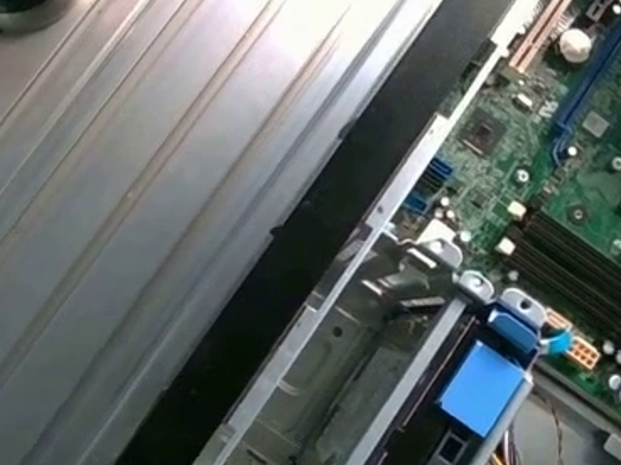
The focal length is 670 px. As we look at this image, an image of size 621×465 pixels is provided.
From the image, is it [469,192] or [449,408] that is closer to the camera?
[449,408]

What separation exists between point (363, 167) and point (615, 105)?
245mm

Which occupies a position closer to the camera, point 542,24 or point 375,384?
point 375,384

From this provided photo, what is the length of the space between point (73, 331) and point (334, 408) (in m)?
0.151

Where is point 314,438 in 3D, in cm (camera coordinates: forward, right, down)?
(34.2, 0.2, 10.7)

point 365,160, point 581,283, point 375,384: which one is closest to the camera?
point 365,160

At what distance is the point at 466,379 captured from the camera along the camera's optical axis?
222 mm

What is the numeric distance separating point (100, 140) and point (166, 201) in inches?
2.01

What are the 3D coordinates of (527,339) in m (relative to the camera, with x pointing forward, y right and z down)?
(0.217, 0.072, 0.035)

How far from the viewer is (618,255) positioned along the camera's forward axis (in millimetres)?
375

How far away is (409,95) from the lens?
21.3 cm

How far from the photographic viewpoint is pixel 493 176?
1.229 feet

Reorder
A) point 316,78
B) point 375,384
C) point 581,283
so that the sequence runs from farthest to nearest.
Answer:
point 316,78, point 581,283, point 375,384

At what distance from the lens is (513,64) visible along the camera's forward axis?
1.213 feet

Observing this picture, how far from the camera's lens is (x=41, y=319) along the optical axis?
0.371 meters

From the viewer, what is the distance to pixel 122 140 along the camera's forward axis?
1.265 ft

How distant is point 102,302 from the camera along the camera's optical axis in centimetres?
37.5

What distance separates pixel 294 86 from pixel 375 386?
19.0cm

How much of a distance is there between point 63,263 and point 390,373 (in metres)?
0.199

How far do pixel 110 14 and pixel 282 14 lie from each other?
10.0cm

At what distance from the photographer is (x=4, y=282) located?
372mm

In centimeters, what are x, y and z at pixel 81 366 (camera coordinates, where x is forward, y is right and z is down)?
(37.0, -12.6, 7.4)
